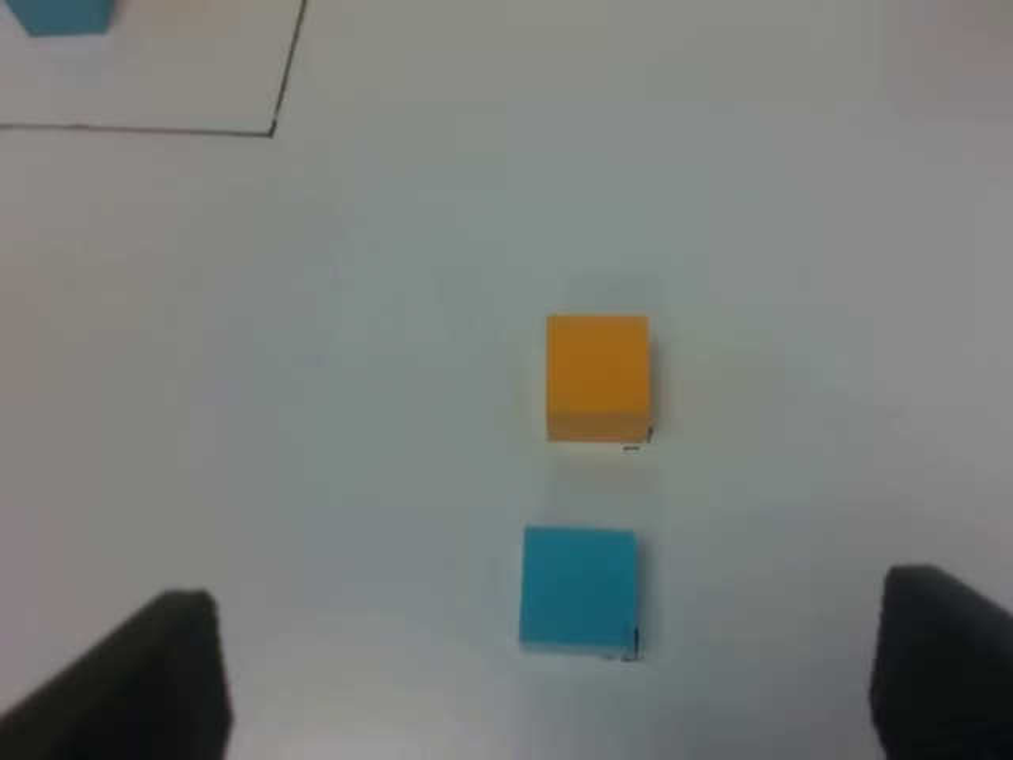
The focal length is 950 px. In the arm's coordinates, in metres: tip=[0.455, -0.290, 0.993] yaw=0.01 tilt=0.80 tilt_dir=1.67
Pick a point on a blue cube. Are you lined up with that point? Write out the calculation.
Blue cube: at (578, 589)
Spot straight below the gripper: (584, 741)
Error right in the image: about 0.001 m
Error up in the image: about 0.048 m
Image right, in the arm's axes = (cos(yaw), sin(yaw)) = (cos(0.01), sin(0.01)) = (1.000, 0.010)
Image up, in the arm's axes = (-sin(yaw), cos(yaw)) = (-0.010, 1.000)
Move = error right * image right + error up * image up = 0.001 * (1.000, 0.010) + 0.048 * (-0.010, 1.000) = (0.001, 0.048) m
Goal = tip + move = (0.455, -0.290) + (0.001, 0.048) = (0.456, -0.242) m
Distance to move = sqrt(0.001^2 + 0.048^2) = 0.048 m
Lined up (within 0.02 m)? 0.048 >= 0.02, so no
